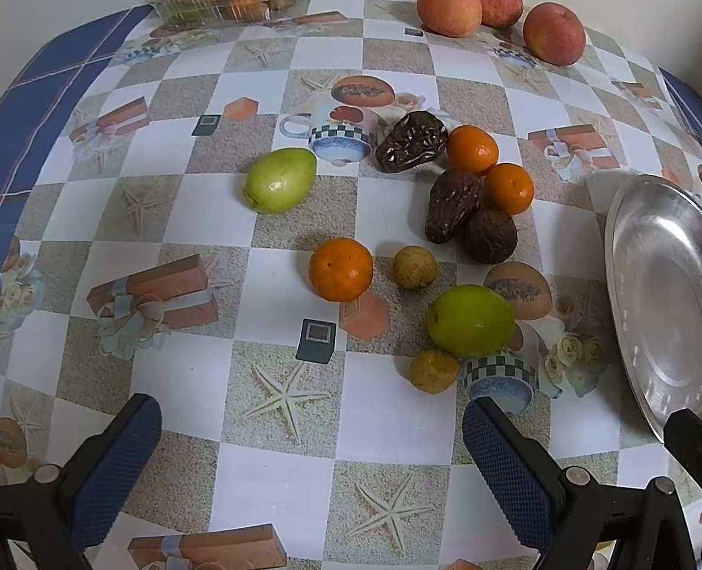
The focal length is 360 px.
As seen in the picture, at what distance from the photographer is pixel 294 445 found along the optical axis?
0.185 metres

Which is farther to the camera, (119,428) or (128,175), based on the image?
(128,175)

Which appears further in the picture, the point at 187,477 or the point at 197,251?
the point at 197,251

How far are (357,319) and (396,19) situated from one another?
1.151 feet

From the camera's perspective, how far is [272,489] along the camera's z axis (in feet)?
0.574

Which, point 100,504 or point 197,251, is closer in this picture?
point 100,504

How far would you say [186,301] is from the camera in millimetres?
211

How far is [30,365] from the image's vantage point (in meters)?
0.188

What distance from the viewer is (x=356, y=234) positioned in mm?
231

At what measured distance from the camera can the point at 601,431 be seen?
7.38 inches

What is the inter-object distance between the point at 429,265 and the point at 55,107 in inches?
17.84

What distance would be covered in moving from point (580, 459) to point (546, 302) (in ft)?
0.353

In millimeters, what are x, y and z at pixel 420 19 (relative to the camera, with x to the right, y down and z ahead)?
(92, -310, 339)

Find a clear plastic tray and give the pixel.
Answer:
[213, 7]

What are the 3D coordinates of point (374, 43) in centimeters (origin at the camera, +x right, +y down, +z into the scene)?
(3.0, -23.9, 30.4)

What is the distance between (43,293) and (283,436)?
0.715 ft

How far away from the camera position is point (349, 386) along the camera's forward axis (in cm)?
19.7

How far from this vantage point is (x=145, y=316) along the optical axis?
0.206 m
